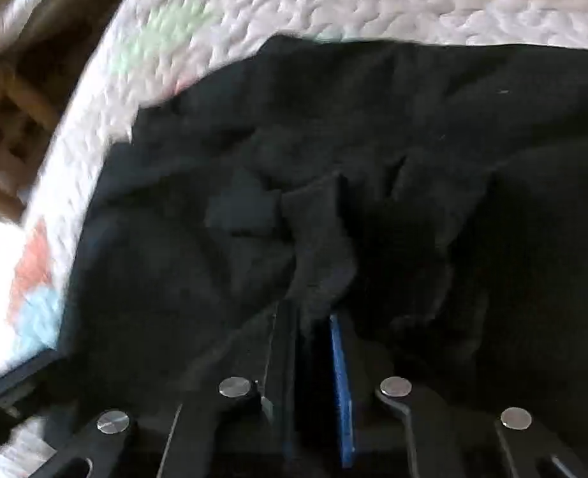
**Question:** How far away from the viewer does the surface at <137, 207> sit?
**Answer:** 19.4 centimetres

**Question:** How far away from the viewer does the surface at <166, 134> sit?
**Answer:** 20.3 centimetres

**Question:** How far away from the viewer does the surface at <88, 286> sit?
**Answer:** 18.8 centimetres

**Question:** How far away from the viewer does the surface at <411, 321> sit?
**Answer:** 11.9 centimetres

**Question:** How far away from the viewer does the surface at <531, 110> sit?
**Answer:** 12.6 centimetres

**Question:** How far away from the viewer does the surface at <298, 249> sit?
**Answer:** 14.4 centimetres

